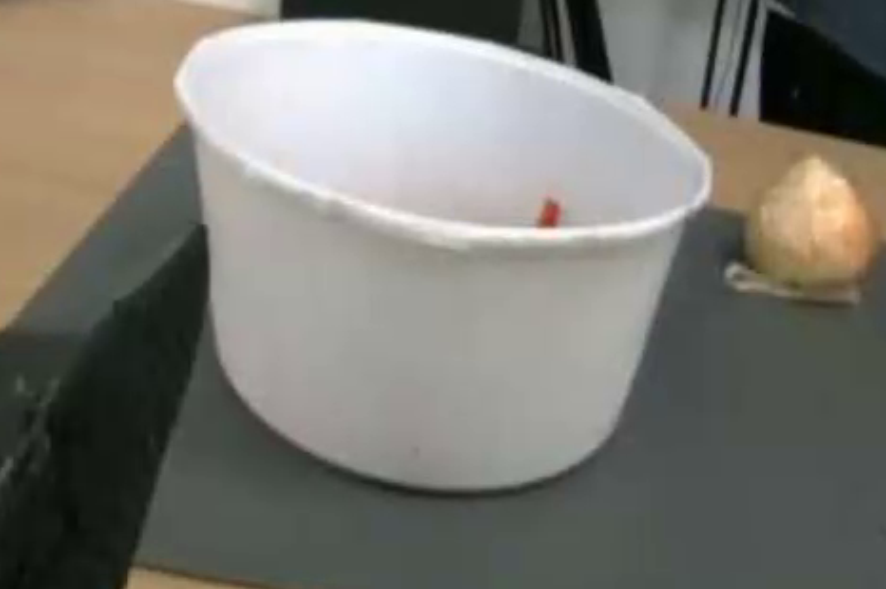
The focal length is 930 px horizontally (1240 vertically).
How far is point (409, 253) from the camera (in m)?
0.305
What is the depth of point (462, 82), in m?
0.503
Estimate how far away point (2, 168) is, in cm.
52.2
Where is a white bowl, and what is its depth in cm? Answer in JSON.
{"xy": [445, 249], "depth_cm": 30.4}
